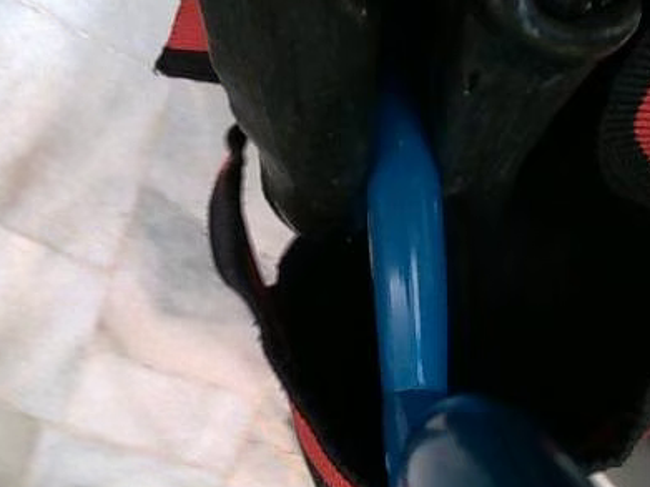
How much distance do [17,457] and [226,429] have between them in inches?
12.87

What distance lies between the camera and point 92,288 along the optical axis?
886mm

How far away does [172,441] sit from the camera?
950 mm

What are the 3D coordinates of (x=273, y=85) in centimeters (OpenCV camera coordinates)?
(-0.5, -1.4, 6.2)

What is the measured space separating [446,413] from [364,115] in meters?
0.031

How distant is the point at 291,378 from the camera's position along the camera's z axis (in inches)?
3.82

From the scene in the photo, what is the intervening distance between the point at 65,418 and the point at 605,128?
995mm

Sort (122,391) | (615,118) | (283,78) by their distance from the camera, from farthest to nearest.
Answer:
(122,391) → (615,118) → (283,78)

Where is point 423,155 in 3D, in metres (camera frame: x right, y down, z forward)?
(0.011, -0.010, 0.073)

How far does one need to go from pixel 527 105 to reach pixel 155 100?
0.779 meters

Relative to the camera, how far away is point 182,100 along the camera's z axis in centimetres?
79.5

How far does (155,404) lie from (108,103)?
0.413m

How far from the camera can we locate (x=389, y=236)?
0.072 m

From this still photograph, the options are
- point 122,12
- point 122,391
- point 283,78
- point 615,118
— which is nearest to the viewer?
point 283,78

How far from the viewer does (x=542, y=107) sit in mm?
68

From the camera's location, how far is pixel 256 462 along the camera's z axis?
95.1cm

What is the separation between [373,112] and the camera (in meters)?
0.070

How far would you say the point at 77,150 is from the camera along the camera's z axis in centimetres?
82.8

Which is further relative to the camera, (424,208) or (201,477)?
(201,477)

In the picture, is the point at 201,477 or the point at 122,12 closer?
the point at 122,12

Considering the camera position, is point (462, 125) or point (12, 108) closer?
point (462, 125)

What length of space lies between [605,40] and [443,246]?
0.027 meters

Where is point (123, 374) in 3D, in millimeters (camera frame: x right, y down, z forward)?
(-279, 183, 922)
